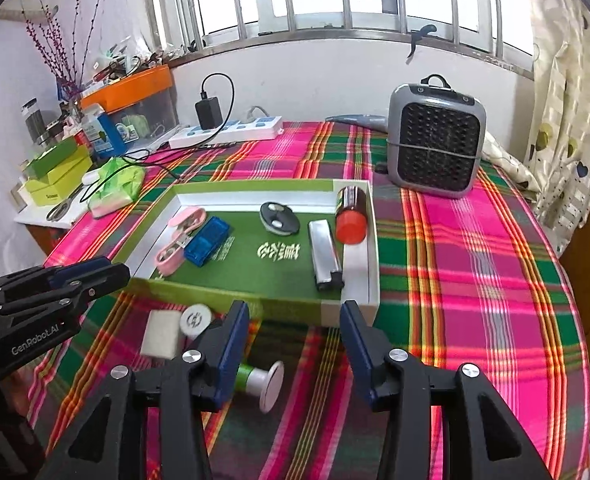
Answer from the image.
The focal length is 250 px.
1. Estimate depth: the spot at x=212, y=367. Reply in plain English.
It's 7.0 cm away.
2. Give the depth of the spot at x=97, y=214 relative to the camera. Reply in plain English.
Looks like 32.0 cm.
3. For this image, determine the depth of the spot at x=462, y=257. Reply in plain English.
About 20.6 cm.
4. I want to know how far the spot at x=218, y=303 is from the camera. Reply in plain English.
That's 17.6 cm.
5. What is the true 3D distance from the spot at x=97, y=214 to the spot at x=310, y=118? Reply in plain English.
Around 55.4 cm.
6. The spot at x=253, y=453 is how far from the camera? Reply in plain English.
Maybe 11.4 cm.
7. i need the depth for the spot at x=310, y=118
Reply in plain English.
It's roughly 62.3 cm from the lens.
